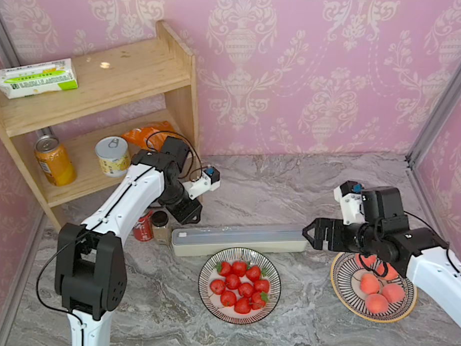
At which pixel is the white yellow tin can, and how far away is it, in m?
(112, 153), 0.864 m
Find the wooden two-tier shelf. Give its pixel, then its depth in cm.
(77, 128), 117.0 cm
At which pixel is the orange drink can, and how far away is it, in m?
(54, 159), 0.801 m
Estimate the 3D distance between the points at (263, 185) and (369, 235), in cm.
50.1
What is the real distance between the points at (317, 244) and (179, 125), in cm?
48.4
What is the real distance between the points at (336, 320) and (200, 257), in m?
0.373
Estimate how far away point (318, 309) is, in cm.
90.8
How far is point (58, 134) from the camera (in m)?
1.192
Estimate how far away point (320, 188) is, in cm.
115.1
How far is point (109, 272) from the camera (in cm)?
53.3
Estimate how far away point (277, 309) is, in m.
0.908
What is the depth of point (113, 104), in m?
0.742
